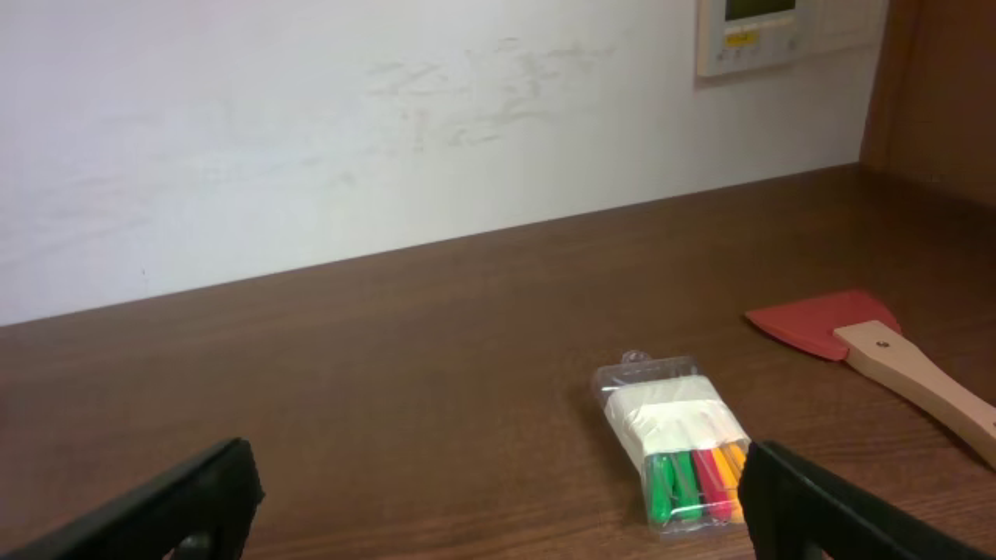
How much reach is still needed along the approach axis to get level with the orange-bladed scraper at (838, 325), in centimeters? approximately 24.9 cm
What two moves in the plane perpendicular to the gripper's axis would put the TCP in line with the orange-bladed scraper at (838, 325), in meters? 0.250 m to the right, 0.113 m down
